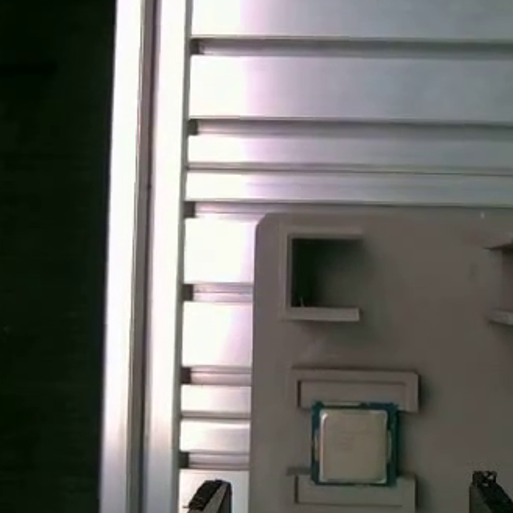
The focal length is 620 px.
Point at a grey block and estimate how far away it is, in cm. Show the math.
Location: (331, 385)
Edge pixels: (290, 387), (418, 392)
Size in the image = sqrt((418 - 290)^2 + (392 - 387)^2) = 128 px
Actual size: about 5.7 cm
Distance = focal length * actual size / size in the image = 620 * 5.7 / 128 = 27.6 cm
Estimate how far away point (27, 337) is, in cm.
115.9
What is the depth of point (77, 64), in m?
1.18
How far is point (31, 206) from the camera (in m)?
1.17
